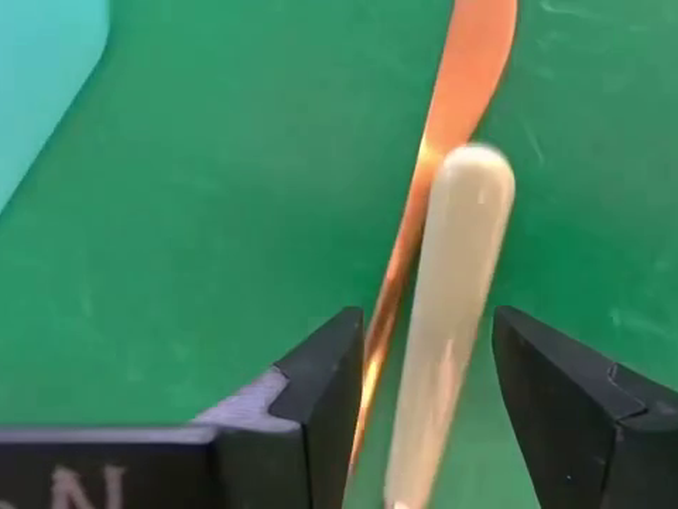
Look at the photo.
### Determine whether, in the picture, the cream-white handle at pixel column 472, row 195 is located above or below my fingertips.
above

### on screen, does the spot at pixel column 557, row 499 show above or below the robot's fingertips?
below

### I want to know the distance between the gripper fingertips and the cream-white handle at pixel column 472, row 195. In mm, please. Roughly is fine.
33 mm

